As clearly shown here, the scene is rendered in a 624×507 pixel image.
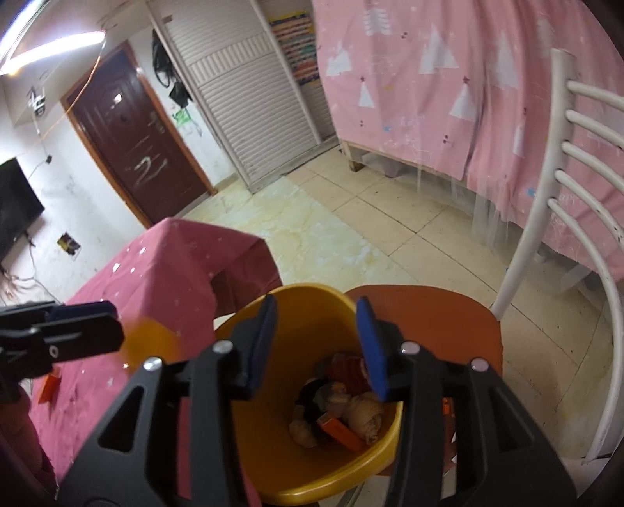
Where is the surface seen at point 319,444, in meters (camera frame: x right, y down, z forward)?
(0.006, 0.317, 0.288)

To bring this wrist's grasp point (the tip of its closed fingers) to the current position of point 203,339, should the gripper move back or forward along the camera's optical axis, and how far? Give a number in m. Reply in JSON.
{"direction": "forward", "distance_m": 0.092}

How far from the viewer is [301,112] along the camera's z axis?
1785 mm

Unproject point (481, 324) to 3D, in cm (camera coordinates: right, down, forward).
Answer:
(29.8, 14.2, 34.3)

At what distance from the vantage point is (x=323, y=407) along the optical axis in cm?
30.9

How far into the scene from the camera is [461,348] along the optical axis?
0.327m

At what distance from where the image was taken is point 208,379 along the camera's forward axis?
0.198 feet

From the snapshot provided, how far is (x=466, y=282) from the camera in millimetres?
821

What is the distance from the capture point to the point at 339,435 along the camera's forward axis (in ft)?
0.874

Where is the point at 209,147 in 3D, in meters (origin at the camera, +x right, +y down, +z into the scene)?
(-1.079, -0.994, 2.113)

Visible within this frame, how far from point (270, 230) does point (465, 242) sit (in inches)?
44.60

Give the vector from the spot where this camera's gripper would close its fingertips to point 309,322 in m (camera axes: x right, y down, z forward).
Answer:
(-0.010, 0.066, 0.183)

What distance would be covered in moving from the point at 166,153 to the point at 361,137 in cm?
191.6

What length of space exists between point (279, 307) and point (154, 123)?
2.459 meters

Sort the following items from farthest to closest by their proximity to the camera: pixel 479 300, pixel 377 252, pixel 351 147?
1. pixel 351 147
2. pixel 377 252
3. pixel 479 300

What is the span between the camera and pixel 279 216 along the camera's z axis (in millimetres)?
1597

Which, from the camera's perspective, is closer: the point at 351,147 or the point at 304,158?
the point at 351,147

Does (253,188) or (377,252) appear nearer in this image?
(377,252)

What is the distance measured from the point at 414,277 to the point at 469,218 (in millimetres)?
443

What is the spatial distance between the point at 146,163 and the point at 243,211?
4.185 ft

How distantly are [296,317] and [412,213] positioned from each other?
3.462 ft

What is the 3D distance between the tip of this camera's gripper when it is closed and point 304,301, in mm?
158

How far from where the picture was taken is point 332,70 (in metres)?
1.111

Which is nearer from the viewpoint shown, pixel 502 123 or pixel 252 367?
pixel 252 367

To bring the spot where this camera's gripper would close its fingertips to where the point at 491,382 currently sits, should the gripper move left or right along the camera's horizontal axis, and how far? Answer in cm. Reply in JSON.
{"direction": "right", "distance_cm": 5.6}

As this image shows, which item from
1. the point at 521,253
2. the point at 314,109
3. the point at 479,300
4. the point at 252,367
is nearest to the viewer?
the point at 252,367

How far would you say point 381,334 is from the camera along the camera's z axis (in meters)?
0.088
